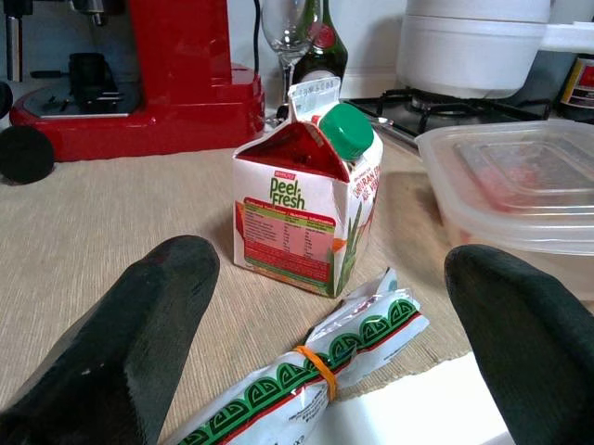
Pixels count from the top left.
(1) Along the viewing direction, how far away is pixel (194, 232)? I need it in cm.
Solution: 26.8 cm
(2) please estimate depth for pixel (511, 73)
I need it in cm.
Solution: 50.7 cm
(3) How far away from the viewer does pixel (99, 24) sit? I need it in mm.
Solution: 390 mm
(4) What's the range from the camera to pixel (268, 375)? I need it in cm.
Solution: 13.7 cm
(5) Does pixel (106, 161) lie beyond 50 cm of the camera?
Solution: No
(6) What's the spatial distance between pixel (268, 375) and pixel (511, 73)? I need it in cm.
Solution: 54.2 cm
